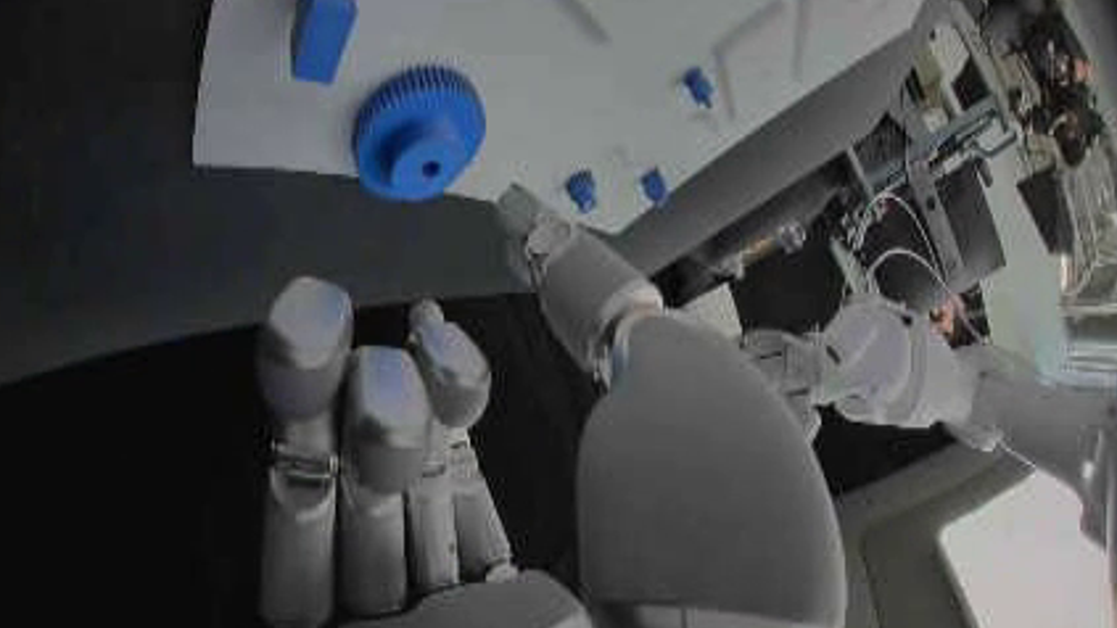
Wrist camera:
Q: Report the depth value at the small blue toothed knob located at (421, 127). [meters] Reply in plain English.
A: About 0.123 m.
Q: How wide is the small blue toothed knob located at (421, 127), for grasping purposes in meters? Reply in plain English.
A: Looks like 0.056 m.
